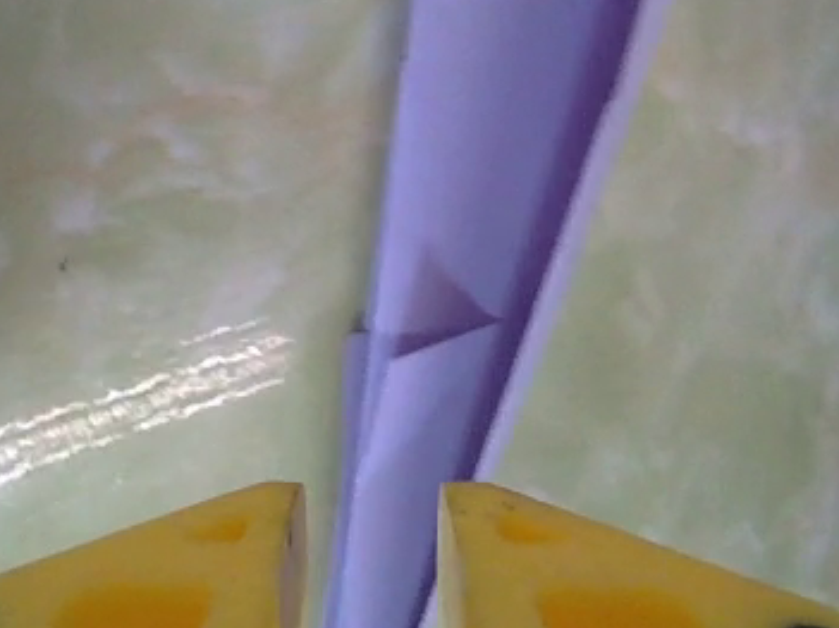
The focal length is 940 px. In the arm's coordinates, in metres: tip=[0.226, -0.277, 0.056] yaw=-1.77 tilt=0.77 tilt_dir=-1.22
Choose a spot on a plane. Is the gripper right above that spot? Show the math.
Plane: at (517, 130)
Spot straight below the gripper: (171, 359)
Offset right in the image ~ 0.067 m
Offset up in the image ~ 0.028 m
Image right, in the arm's axes = (cos(yaw), sin(yaw)) = (cos(-1.77), sin(-1.77)) = (-0.198, -0.980)
Image up, in the arm's axes = (-sin(yaw), cos(yaw)) = (0.980, -0.198)
Move = offset right * image right + offset up * image up = 0.067 * (-0.198, -0.980) + 0.028 * (0.980, -0.198) = (0.014, -0.071) m
New position = tip + move = (0.226, -0.277) + (0.014, -0.071) = (0.240, -0.348) m
Distance to move = sqrt(0.014**2 + (-0.071)**2) = 0.072 m
Lined up (within 0.02 m)? 0.072 >= 0.02, so no
